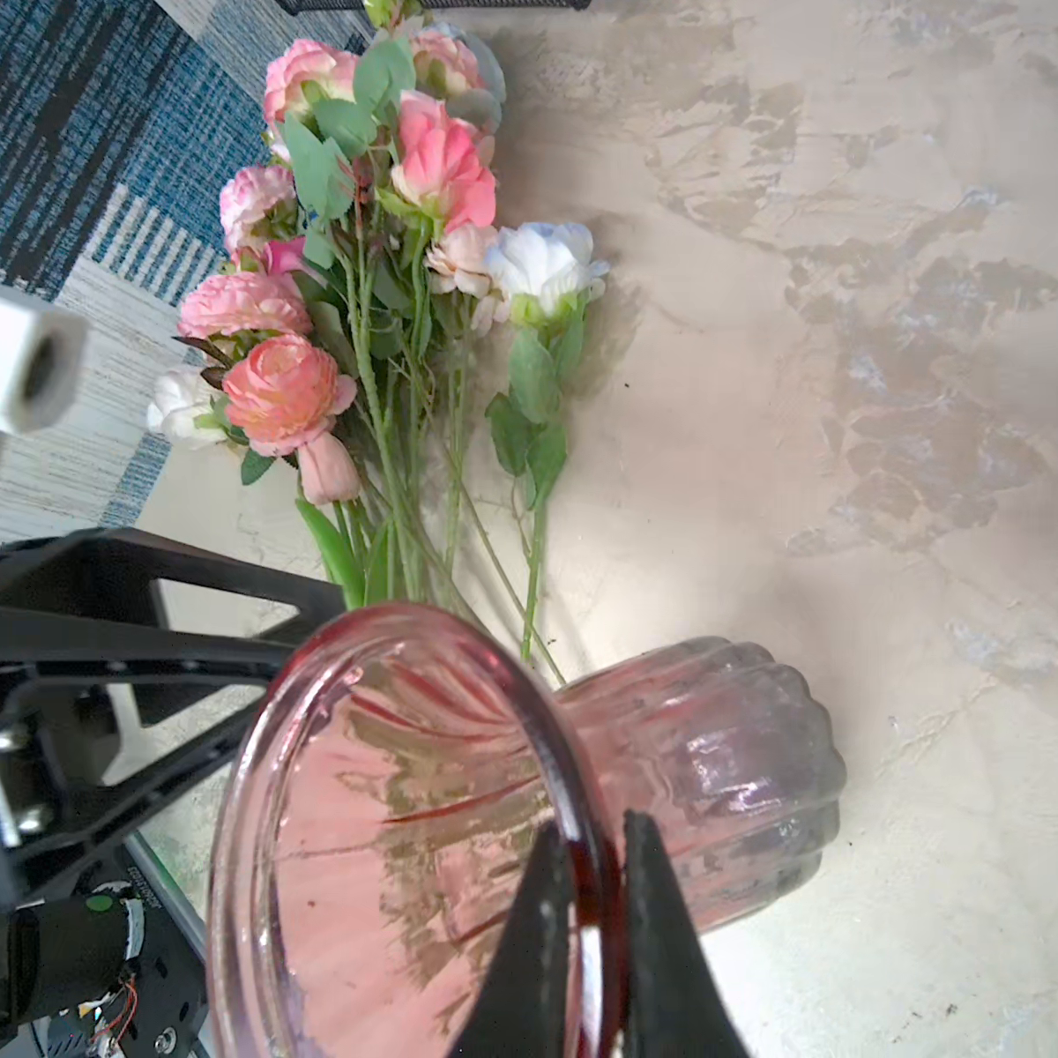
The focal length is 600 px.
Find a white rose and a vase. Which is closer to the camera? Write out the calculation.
White rose: at (543, 266), depth ≈ 34.5 cm
Vase: at (319, 897), depth ≈ 13.2 cm
Compare the depths: 13.2 < 34.5
Answer: vase
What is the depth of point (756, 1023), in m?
0.259
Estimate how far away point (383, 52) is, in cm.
36.8
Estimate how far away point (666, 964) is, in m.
0.065
